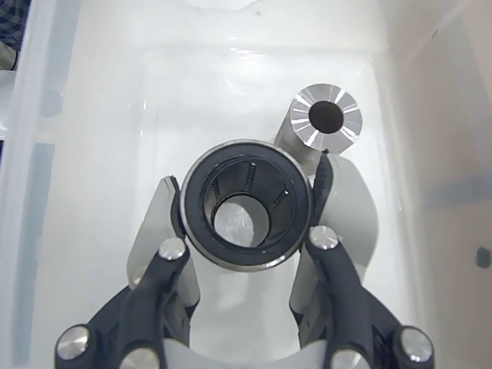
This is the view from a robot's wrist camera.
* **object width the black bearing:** 4.9 cm.
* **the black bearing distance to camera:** 10.8 cm.
